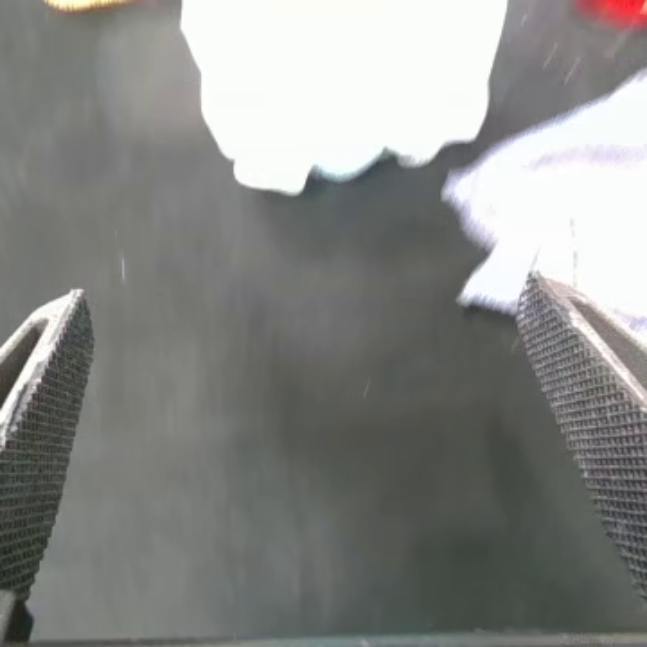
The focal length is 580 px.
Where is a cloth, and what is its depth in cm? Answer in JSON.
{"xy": [327, 96], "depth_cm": 23.8}
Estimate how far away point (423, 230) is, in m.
0.281
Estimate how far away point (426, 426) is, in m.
0.246
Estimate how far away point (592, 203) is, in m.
0.245
